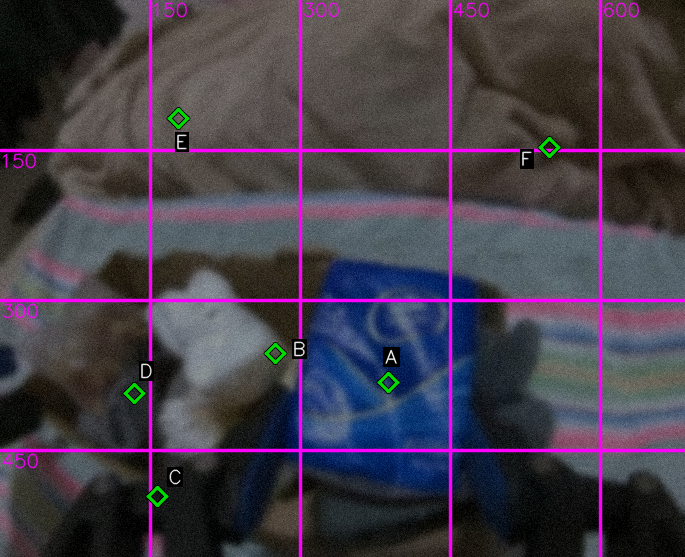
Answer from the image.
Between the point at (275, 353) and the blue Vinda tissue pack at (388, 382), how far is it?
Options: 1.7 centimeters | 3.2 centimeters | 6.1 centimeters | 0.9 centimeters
6.1 centimeters
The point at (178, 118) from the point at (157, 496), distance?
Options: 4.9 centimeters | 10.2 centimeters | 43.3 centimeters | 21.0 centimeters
43.3 centimeters
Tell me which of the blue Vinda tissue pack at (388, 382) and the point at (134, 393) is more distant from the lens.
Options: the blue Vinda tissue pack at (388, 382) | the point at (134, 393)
the point at (134, 393)
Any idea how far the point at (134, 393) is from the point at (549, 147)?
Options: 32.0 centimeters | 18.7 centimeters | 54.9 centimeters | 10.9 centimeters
32.0 centimeters
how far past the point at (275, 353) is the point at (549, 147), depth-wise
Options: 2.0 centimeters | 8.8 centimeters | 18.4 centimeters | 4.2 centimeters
8.8 centimeters
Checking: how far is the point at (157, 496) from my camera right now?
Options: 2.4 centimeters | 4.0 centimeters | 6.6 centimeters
6.6 centimeters
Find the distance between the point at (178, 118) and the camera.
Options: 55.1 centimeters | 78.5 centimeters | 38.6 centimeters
38.6 centimeters
